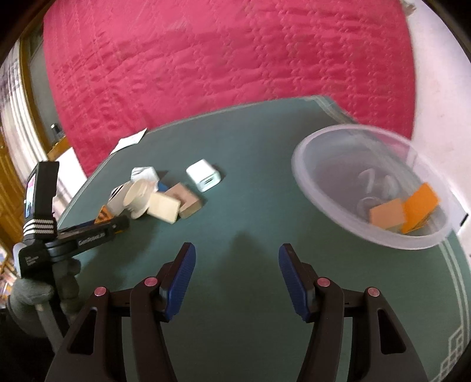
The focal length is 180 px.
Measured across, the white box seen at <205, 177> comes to 0.032 m.
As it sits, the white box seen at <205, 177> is 0.023 m tall.
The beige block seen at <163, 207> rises 0.034 m from the work surface.
